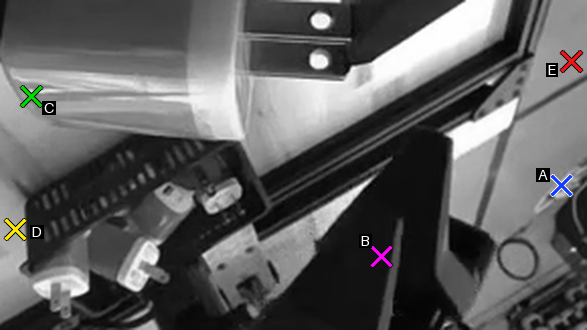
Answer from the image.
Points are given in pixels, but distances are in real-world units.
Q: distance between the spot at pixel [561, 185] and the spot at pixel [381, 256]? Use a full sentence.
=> The spot at pixel [561, 185] and the spot at pixel [381, 256] sit about 447.5 cm from each other.
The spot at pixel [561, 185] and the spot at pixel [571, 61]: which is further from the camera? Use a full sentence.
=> Comparing how far the spot at pixel [561, 185] and the spot at pixel [571, 61] are from the camera, the farther is the spot at pixel [561, 185].
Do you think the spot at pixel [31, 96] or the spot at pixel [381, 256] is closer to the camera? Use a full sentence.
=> Comparing the spot at pixel [31, 96] with the spot at pixel [381, 256], the nearer to the camera is the spot at pixel [31, 96].
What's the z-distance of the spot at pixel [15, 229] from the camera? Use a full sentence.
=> The camera sees the spot at pixel [15, 229] at a depth of 43.4 cm.
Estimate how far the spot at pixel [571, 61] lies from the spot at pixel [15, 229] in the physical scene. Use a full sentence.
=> distance from the spot at pixel [15, 229] to the spot at pixel [571, 61] is roughly 294.5 cm
